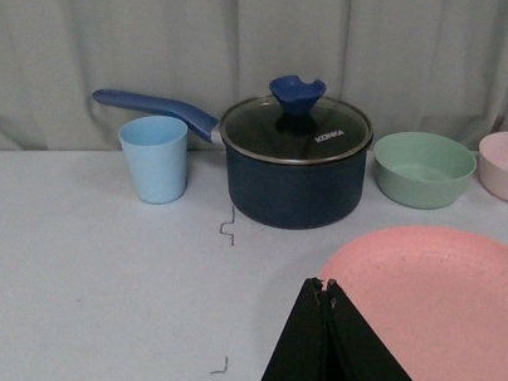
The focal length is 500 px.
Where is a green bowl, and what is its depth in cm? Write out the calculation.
Position in the image: (425, 169)
Edges: (376, 170), (474, 170)
Span in pixels = 474 - 376 = 98 px
Real span: about 11.5 cm
Depth = focal length * real span / span in pixels = 500 * 11.5 / 98 = 58.7 cm
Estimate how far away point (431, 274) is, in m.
0.472
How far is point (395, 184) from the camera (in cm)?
57.6
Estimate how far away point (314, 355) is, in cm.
7.6
